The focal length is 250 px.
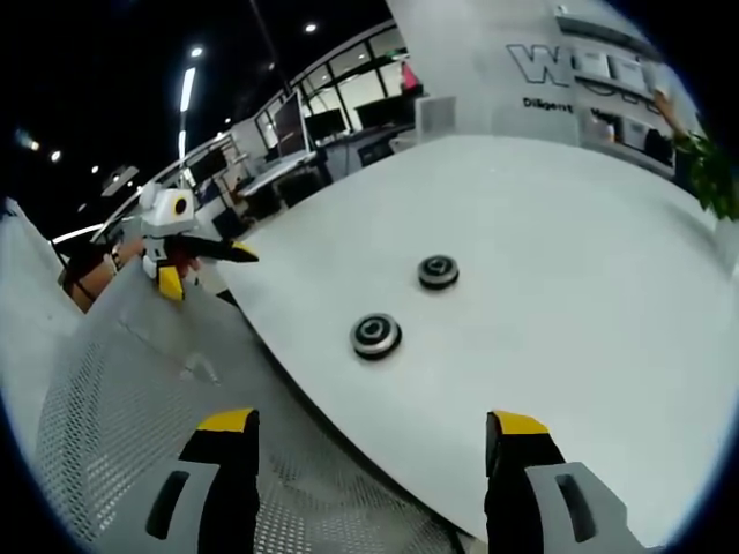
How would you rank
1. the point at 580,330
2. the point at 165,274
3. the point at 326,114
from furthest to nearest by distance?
the point at 326,114
the point at 165,274
the point at 580,330

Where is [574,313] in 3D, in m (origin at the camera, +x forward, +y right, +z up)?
(0.170, 0.189, -0.017)

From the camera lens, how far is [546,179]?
0.384 m

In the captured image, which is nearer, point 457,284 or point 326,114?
point 457,284

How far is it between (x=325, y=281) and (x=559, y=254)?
30.2 centimetres

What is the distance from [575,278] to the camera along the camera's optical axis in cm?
19.5

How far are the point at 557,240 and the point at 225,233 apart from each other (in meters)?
4.152

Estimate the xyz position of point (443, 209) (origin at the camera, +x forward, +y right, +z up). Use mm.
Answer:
(373, 118, 141)

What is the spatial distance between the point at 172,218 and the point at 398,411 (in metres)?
0.347

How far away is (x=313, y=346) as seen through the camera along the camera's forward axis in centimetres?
23.6

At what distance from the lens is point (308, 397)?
20.1 cm

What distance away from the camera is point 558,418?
11.8 centimetres

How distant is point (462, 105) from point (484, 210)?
72.56 inches

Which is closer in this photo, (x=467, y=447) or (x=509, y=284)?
(x=467, y=447)

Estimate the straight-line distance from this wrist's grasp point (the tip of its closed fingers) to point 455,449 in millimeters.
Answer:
66

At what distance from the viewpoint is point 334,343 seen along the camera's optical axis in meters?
0.232

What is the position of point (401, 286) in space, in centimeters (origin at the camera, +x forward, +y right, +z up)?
(26.5, 3.1, 0.9)

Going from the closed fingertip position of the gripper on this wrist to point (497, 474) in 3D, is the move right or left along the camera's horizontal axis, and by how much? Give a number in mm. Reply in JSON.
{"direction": "right", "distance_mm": 38}

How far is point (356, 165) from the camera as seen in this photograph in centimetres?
201.9

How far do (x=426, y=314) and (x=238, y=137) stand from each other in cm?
551.2

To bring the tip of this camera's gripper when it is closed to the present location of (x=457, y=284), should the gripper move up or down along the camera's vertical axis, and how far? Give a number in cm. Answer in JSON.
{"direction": "up", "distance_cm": 7.2}

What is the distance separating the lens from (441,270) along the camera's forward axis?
23.5 centimetres

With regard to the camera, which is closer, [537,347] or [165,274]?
[537,347]

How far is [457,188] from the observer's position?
0.426 metres

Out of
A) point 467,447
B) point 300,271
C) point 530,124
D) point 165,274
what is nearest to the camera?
point 467,447

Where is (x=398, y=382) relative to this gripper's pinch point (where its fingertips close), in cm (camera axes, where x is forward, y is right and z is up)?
(5.8, 1.7, -0.8)

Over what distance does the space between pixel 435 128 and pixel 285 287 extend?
1.737 metres
